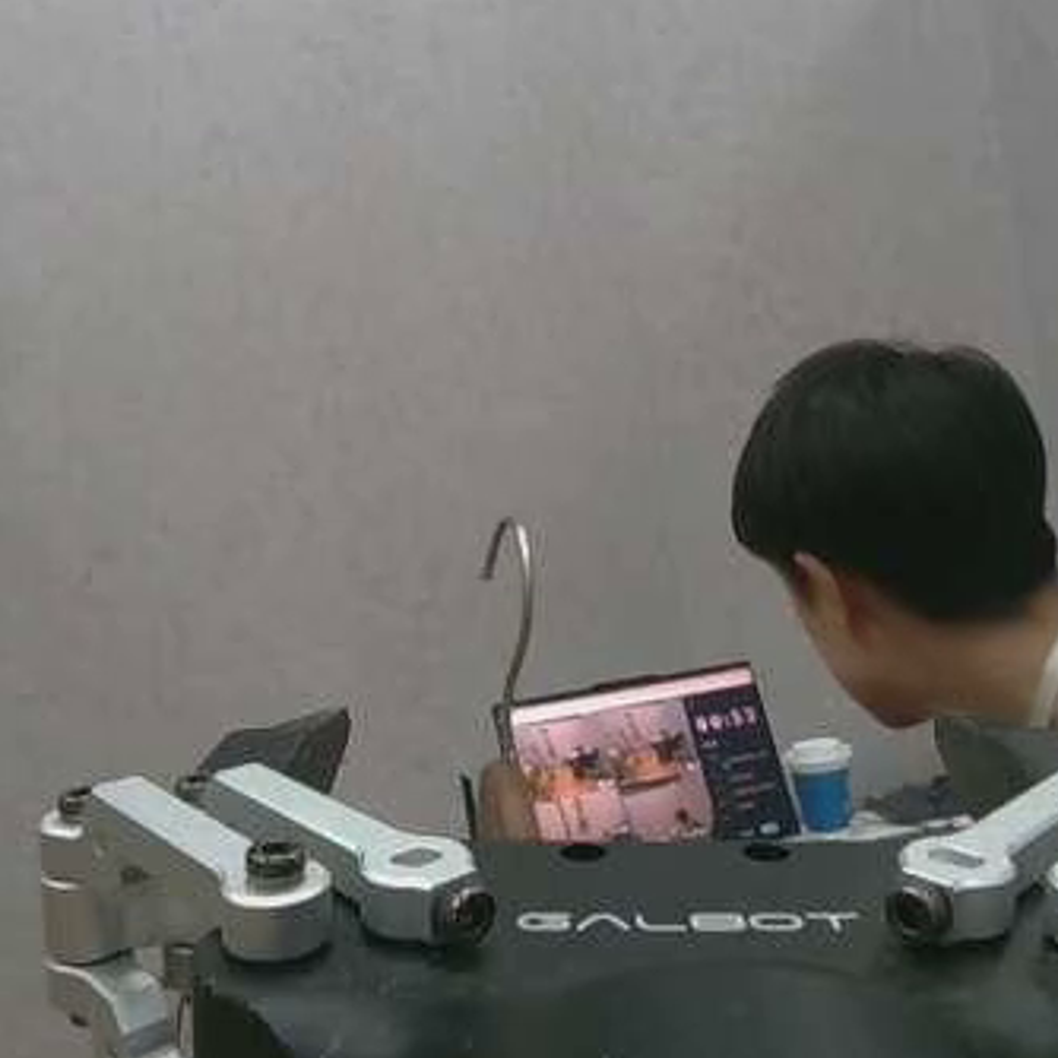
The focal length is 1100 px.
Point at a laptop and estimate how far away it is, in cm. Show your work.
Location: (647, 761)
Endpoints: (526, 785), (773, 745)
Apparent span = √((773 - 526)² + (785 - 745)²) = 250 px
Physical span ≈ 29.2 cm
Distance = focal length × physical span / apparent span = 1100 × 29.2 / 250 = 128.5 cm
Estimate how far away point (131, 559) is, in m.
1.29
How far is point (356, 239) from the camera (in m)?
1.40
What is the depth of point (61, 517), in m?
1.28
